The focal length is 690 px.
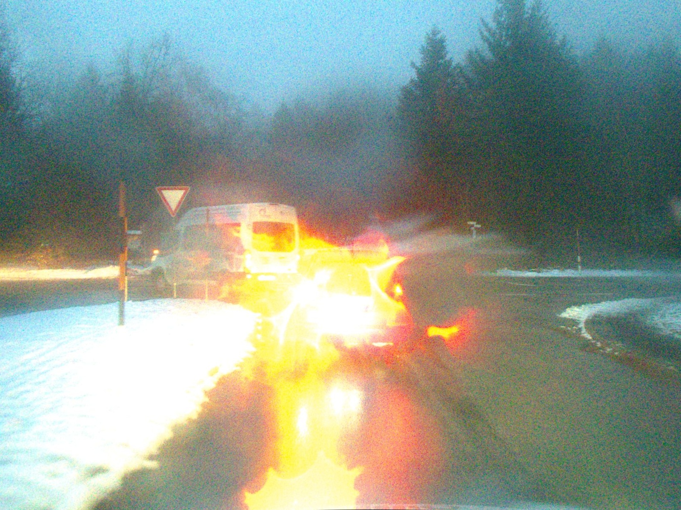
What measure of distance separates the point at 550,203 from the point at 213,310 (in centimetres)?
3920

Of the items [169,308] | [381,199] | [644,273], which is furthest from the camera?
[381,199]

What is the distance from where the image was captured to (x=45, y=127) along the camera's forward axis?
3831 centimetres

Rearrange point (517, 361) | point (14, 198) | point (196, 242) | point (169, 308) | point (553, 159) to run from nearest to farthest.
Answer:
1. point (517, 361)
2. point (169, 308)
3. point (196, 242)
4. point (14, 198)
5. point (553, 159)

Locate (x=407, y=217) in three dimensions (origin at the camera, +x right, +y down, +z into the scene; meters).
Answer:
(5.12, -2.73, 52.23)

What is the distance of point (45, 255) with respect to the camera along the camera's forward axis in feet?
128

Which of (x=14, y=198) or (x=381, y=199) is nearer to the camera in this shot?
(x=14, y=198)

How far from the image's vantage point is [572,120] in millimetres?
53982

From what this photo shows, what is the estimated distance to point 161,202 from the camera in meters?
17.5

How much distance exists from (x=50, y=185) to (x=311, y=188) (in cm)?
3207

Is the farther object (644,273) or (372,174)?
(372,174)

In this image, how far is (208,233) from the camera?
58.1ft

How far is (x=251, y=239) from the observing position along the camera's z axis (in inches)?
757

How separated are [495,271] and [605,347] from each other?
1058 inches

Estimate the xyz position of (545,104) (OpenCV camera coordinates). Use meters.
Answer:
(15.37, -10.78, 50.93)

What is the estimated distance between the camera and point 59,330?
1016 cm

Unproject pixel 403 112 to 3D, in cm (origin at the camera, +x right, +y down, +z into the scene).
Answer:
(502, -1075, 5407)

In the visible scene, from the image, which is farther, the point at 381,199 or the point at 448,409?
the point at 381,199

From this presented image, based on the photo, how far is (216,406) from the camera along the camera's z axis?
680cm

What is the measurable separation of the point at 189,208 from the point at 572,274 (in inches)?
957

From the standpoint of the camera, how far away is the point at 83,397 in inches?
249

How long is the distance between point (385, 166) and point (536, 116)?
13346mm

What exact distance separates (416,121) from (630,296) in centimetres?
3695
